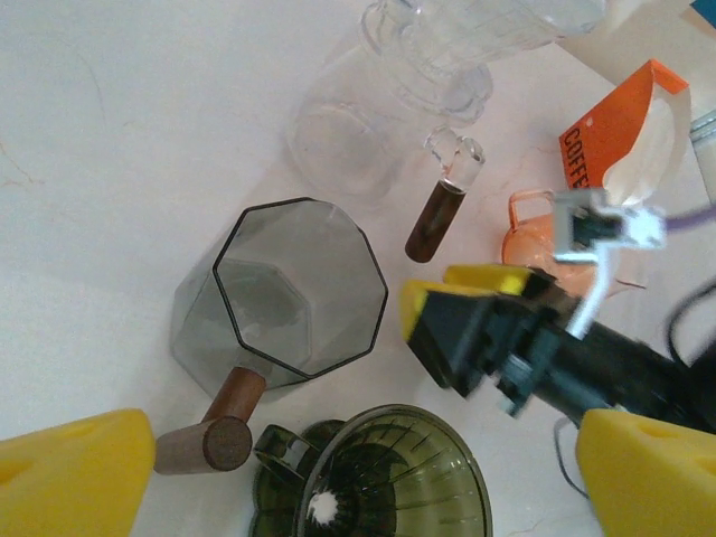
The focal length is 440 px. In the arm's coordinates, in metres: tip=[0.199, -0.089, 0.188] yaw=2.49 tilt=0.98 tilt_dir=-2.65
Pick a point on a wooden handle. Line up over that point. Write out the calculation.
Wooden handle: at (239, 394)
Where the gripper would land: (243, 443)
Error right in the picture ≈ 0.000 m
Error up in the picture ≈ 0.019 m
Picture right, in the arm's axes = (cos(yaw), sin(yaw)) = (cos(2.49), sin(2.49)) = (-0.795, 0.606)
Picture up, in the arm's axes = (-sin(yaw), cos(yaw)) = (-0.606, -0.795)
Move = error right × picture right + error up × picture up = 0.000 × (-0.795, 0.606) + 0.019 × (-0.606, -0.795) = (-0.012, -0.015) m
New position = tip + move = (0.199, -0.089) + (-0.012, -0.015) = (0.187, -0.104) m
Length of the move = √((-0.012)² + (-0.015)²) = 0.019 m
Already lined up (within 0.02 m)? 0.019 < 0.02, so yes
